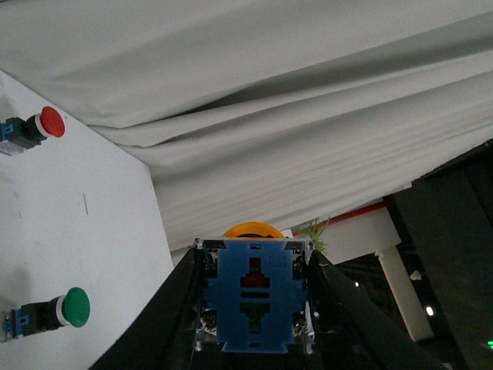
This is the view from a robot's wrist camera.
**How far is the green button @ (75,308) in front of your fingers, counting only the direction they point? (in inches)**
About 5.7 inches, forward only.

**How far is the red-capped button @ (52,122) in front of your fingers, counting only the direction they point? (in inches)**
About 12.1 inches, forward only.

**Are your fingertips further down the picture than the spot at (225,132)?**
Yes.

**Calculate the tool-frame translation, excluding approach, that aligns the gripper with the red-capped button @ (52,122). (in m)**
The gripper should go 0.207 metres left and 0.078 metres down.

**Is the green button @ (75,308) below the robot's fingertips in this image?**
Yes.

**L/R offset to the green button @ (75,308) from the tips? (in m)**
0.148 metres left or so.

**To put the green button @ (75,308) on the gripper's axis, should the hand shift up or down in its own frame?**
In the gripper frame, the vertical direction toward the green button @ (75,308) is down.

